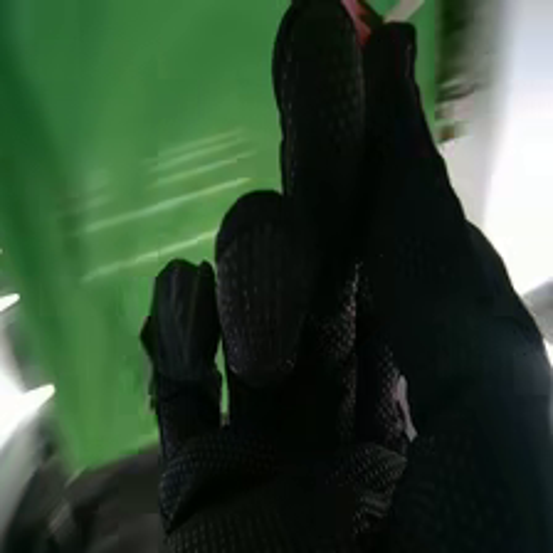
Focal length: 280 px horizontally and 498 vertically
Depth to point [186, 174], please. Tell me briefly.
120.2 centimetres.
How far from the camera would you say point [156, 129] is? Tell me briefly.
113.4 centimetres or so.
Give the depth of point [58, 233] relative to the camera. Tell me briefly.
107.6 centimetres or so.
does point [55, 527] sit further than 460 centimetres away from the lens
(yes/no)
No
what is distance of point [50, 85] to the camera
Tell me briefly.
Somewhere near 98.4 centimetres.
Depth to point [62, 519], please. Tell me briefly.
I'd estimate 236.6 centimetres.
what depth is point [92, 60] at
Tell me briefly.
101.6 centimetres from the camera.
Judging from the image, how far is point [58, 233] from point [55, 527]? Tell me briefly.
It comes to 206.3 centimetres.
